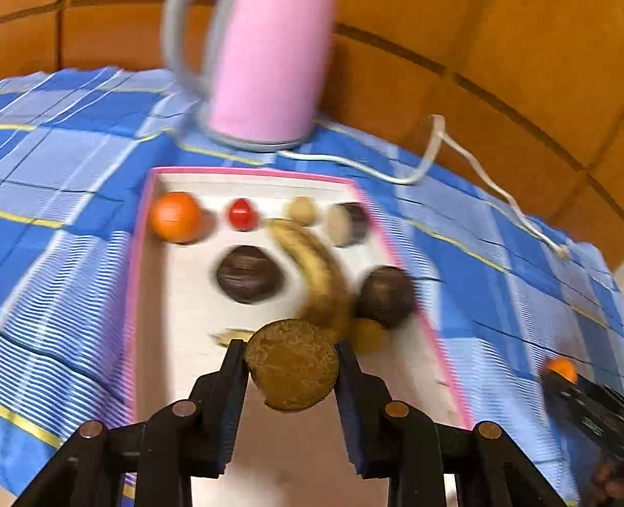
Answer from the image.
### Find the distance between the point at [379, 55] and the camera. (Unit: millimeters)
Close to 420 millimeters.

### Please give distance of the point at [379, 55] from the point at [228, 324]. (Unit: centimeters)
approx 45.5 centimeters

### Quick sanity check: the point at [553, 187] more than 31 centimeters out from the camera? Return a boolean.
true

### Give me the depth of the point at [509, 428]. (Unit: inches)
Approximately 7.2 inches.

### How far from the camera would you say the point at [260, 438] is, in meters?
It's roughly 0.151 meters from the lens.

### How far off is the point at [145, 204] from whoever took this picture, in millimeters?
Maybe 202 millimeters.

